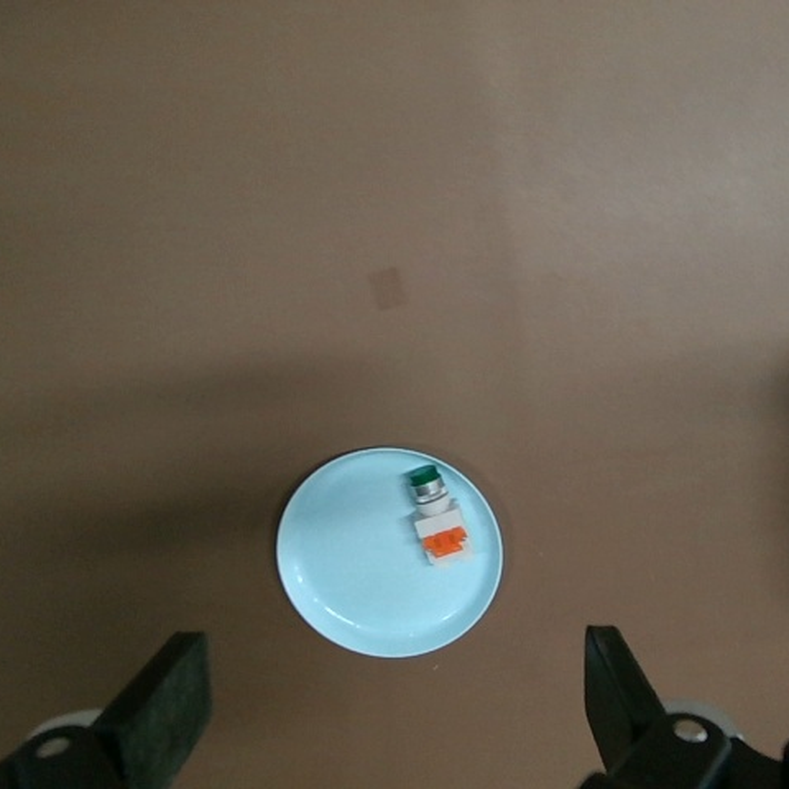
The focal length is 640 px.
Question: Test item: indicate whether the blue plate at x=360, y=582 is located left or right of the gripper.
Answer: With respect to the fingers, the blue plate at x=360, y=582 is located on the left.

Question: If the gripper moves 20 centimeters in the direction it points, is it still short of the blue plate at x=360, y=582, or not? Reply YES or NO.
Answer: YES

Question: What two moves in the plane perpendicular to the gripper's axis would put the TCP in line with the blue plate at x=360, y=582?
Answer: To line the gripper up with the blue plate at x=360, y=582 in its own frame, it should move 5.8 centimeters to the left and 12.3 centimeters down.

